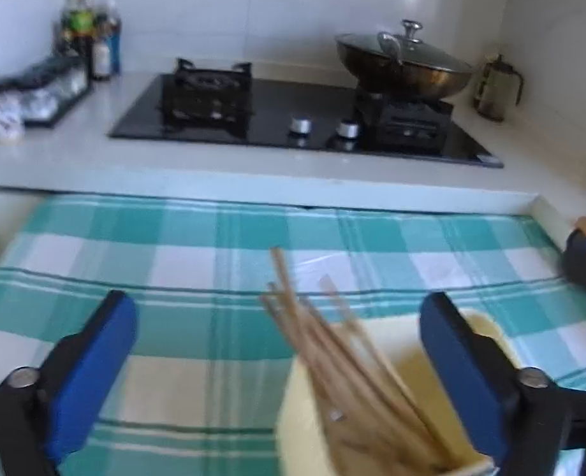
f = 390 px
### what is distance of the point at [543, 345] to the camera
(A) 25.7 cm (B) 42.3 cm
(B) 42.3 cm

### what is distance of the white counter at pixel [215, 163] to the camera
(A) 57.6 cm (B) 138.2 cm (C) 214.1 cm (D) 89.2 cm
(A) 57.6 cm

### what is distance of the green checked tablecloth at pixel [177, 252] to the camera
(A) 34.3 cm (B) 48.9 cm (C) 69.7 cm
(B) 48.9 cm

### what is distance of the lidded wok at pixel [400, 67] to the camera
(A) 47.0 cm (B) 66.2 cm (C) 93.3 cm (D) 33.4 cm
(B) 66.2 cm

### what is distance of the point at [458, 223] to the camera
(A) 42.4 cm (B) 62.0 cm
(B) 62.0 cm

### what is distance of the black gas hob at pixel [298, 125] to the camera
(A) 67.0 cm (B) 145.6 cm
(A) 67.0 cm

